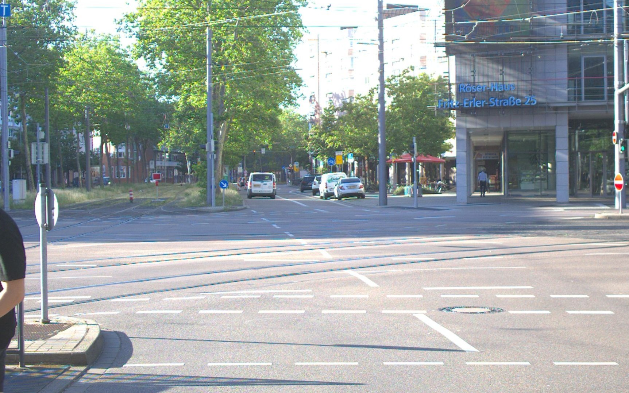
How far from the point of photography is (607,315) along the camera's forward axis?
45.8 feet

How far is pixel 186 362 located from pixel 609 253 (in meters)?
15.1

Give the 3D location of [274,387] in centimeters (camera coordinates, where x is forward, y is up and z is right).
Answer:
(921, -140, -29)

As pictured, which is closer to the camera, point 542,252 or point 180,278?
point 180,278

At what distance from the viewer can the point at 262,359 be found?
35.0 ft

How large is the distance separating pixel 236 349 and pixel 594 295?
21.3 ft

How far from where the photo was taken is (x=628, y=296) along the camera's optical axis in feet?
52.8

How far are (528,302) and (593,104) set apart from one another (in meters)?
48.1

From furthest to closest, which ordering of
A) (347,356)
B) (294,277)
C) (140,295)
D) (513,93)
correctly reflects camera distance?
1. (513,93)
2. (294,277)
3. (140,295)
4. (347,356)

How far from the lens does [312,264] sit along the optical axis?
22235mm

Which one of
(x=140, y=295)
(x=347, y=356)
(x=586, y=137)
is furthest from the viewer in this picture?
(x=586, y=137)

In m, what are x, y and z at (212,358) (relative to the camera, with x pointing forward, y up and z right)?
(10.85, -1.40, -0.88)

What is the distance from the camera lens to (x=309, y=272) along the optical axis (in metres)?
20.7

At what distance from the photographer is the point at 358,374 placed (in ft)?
32.1

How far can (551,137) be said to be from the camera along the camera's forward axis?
2681 inches

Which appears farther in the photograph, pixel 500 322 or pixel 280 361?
pixel 500 322

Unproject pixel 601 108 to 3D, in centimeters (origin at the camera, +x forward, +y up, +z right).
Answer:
(6231, 437, 1435)

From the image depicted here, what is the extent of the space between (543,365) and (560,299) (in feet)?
18.5

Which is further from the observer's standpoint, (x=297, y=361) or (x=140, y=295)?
(x=140, y=295)

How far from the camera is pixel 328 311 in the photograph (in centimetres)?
1431

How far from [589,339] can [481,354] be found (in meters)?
1.47

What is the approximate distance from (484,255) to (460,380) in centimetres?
1473

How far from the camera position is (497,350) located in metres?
11.2
